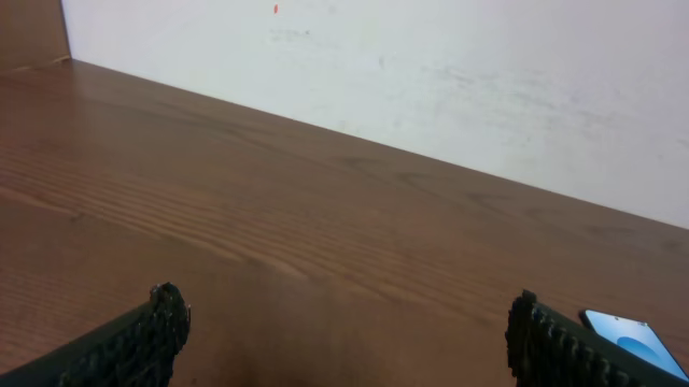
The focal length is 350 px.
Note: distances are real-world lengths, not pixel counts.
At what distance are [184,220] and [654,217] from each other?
0.77m

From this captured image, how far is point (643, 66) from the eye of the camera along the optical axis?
1.668 ft

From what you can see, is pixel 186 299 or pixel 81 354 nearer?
pixel 81 354

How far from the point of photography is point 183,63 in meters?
0.60

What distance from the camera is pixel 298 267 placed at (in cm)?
33.5

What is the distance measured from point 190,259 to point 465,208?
36.7 cm

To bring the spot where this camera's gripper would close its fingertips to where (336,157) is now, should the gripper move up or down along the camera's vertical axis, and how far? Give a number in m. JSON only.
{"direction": "up", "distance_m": 0.091}

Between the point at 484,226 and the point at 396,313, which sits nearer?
the point at 396,313

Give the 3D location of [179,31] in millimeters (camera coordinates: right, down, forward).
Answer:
(-278, -270, 574)

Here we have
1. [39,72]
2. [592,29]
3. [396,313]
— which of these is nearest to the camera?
[396,313]

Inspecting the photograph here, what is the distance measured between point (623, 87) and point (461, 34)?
262mm

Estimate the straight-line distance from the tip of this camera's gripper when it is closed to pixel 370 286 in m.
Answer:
0.25

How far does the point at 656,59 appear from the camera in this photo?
0.50 meters

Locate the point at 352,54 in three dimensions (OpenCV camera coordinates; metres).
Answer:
(0.009, -0.223, 0.555)

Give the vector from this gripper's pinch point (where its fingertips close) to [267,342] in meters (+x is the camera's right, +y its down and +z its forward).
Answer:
(-0.059, 0.078, 0.168)

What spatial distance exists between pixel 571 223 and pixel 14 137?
0.76m

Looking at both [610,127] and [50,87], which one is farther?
[610,127]

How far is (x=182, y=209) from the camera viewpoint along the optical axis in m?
0.36

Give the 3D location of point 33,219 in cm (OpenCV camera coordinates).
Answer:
(-27.9, 2.3, 30.8)

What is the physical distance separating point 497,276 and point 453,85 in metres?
0.31

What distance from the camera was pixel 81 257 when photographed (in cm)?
28.6

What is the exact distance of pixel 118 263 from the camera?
11.42 inches

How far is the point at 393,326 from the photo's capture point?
30.3cm

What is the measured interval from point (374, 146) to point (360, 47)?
16.1 centimetres

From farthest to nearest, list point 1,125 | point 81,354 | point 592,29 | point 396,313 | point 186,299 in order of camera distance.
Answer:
point 592,29, point 1,125, point 396,313, point 186,299, point 81,354

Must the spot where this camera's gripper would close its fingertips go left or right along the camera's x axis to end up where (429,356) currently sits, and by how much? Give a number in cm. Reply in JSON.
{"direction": "right", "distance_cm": 6.8}

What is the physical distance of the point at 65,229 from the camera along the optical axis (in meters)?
0.31
